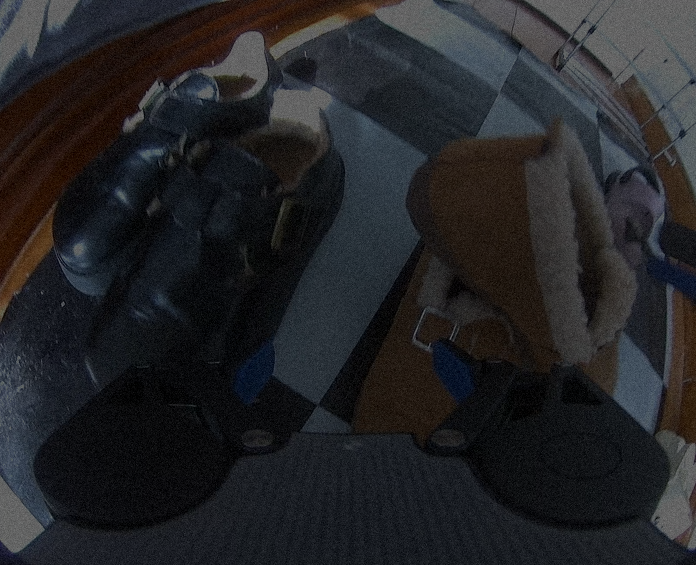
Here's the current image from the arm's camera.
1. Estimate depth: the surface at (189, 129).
17.4 centimetres
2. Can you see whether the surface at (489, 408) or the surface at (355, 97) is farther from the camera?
The surface at (355, 97)
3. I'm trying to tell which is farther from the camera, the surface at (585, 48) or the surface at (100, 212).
The surface at (585, 48)
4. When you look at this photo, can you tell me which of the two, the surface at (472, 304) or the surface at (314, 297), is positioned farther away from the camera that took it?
The surface at (314, 297)
